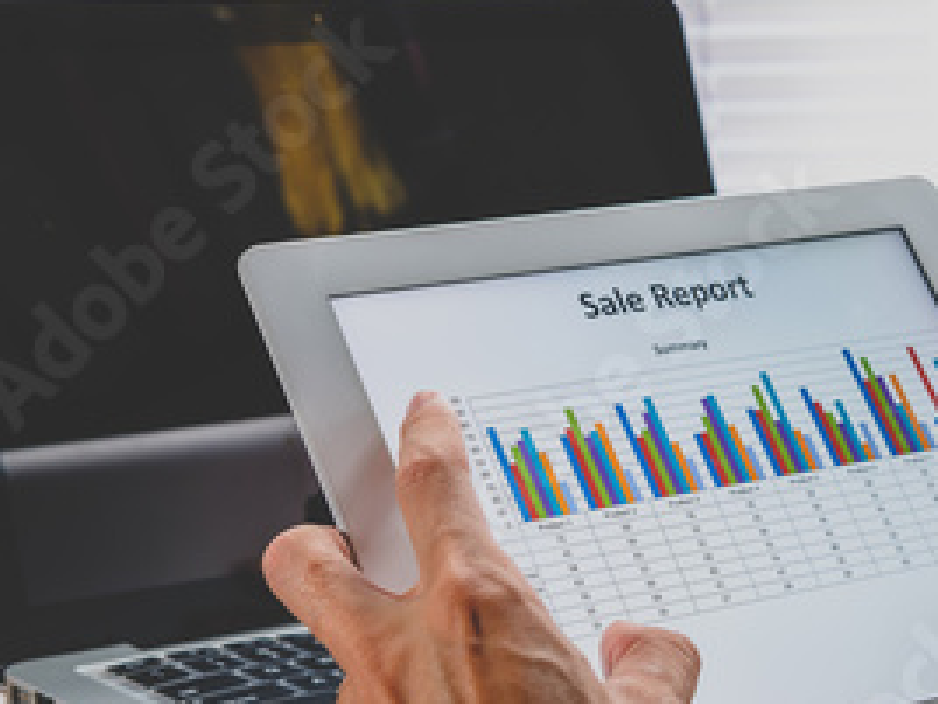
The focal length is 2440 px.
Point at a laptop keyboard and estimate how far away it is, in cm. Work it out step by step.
Position in the image: (250, 684)
Opposite edges: (110, 667), (337, 698)
Apparent span = √((337 − 110)² + (698 − 667)²) = 229 px
Physical span ≈ 6.8 cm
Distance from the camera = focal length × physical span / apparent span = 2440 × 6.8 / 229 = 72.5 cm
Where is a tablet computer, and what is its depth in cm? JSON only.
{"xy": [740, 467], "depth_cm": 67.9}
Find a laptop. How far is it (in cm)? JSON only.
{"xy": [162, 330], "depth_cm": 81.2}
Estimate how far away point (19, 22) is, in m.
0.793
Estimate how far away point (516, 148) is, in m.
0.854
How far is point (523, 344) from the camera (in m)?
0.669
